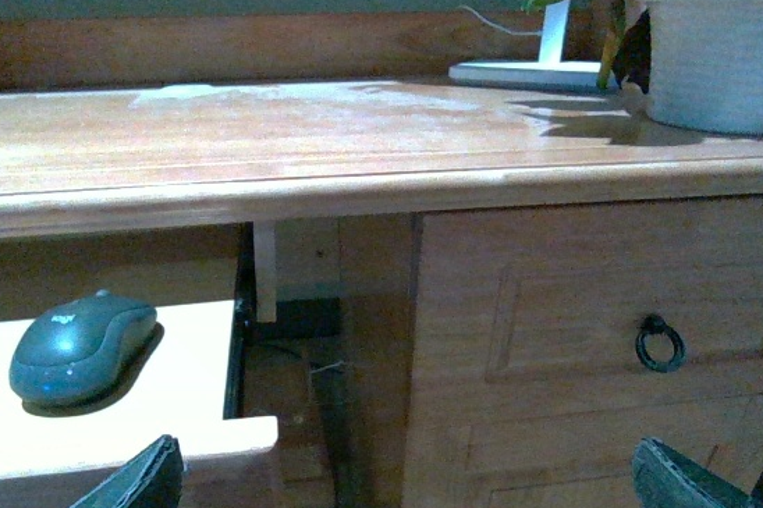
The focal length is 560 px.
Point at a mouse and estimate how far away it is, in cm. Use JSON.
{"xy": [82, 350], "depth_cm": 27.1}
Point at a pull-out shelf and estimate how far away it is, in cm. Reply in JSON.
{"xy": [35, 454], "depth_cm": 21.9}
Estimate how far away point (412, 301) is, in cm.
40.8
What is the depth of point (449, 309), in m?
0.411
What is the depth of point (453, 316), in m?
0.415
